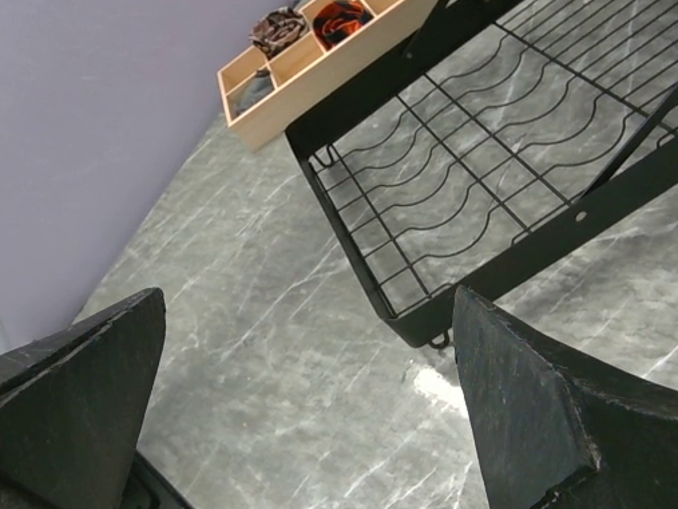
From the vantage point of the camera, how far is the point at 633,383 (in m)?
0.083

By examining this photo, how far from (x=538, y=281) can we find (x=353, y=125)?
0.896 ft

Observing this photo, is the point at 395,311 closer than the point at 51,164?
Yes

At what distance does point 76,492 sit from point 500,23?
605 mm

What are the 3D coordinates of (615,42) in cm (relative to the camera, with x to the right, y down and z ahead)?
(25.9, -19.8, 48.7)

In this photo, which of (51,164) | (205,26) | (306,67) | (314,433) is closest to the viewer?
(314,433)

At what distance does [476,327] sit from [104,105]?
0.757 m

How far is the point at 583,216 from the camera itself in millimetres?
355

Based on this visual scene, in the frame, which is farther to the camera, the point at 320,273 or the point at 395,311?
the point at 320,273

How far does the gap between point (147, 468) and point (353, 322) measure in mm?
253

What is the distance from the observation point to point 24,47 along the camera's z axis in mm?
655

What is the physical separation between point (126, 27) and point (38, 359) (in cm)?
78.0

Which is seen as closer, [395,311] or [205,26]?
[395,311]

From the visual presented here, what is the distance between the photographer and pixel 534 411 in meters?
0.091

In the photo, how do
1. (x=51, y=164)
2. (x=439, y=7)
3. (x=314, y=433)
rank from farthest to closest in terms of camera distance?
(x=51, y=164) > (x=439, y=7) > (x=314, y=433)

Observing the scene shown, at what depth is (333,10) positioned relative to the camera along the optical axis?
2.179 ft

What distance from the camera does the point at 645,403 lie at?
0.071 meters

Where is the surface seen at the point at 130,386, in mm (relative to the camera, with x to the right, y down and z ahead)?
(-50, 31, 124)

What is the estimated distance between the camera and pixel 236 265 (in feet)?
1.989

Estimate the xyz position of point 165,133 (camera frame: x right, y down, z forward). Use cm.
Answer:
(-27.5, -19.2, 81.8)

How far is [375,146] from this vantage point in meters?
0.565

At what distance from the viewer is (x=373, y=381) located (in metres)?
0.437

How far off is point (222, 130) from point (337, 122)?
11.36 inches
